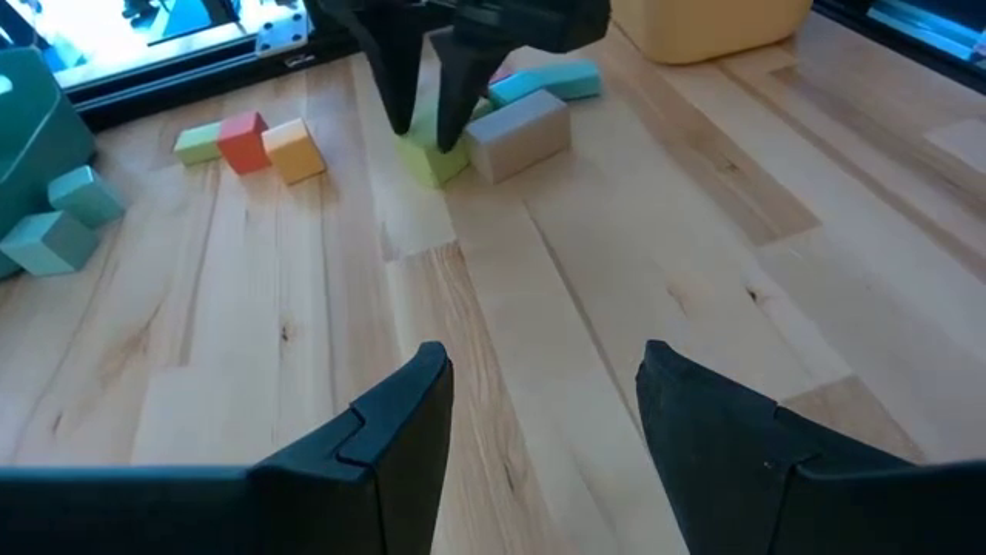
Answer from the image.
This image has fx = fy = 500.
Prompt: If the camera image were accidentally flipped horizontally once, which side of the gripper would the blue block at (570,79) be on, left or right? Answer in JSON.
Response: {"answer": "left"}

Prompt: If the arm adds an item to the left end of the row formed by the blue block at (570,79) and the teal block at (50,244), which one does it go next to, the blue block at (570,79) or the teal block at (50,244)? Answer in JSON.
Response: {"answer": "the teal block"}

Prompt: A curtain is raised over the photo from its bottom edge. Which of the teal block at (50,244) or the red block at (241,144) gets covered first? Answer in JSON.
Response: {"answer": "the teal block"}

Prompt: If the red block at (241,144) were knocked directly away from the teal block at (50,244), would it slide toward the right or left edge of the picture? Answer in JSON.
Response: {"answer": "right"}

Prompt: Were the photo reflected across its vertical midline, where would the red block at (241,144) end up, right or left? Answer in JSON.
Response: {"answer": "right"}

